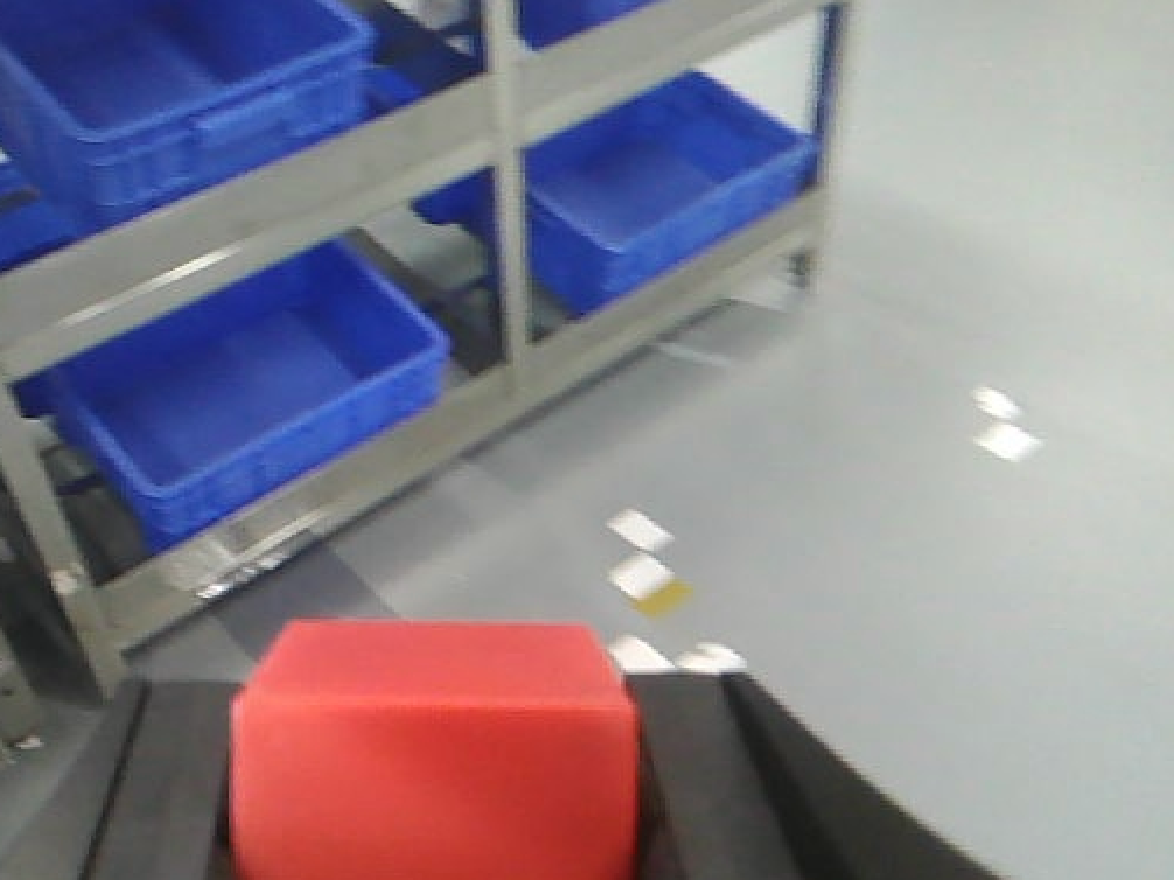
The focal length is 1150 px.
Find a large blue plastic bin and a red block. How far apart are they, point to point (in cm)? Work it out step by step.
Large blue plastic bin: pixel (269, 376), depth ≈ 151.8 cm
Red block: pixel (435, 794), depth ≈ 9.4 cm
Difference in the image plane ≈ 24.2 cm
Depth difference = 151.8 - 9.4 = 142.4 cm
Distance = sqrt(difference in the image plane^2 + depth difference^2) = sqrt(24.2^2 + 142.4^2) = 144.4 cm
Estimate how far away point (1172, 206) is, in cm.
187.9
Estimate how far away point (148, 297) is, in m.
1.13
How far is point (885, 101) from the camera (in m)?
2.27
